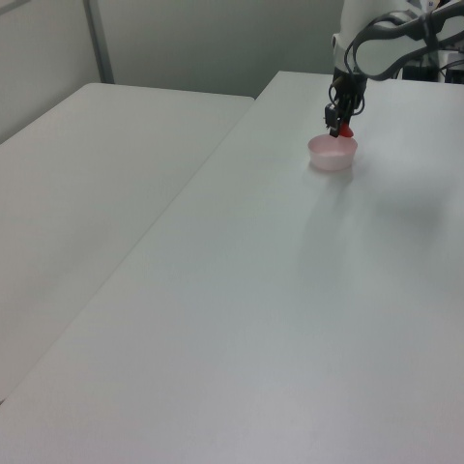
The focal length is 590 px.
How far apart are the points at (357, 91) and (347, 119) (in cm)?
12.1
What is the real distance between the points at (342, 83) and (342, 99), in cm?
3.7
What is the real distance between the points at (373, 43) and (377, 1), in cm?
11.3
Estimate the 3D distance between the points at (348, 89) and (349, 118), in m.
0.123
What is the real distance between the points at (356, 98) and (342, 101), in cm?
5.0
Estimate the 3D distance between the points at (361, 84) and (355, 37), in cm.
11.9
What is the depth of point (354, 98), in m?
1.329
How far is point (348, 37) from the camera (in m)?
1.190
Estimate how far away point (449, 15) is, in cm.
98.4
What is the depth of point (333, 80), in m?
1.291
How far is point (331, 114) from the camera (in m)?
1.313
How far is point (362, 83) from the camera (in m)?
1.272
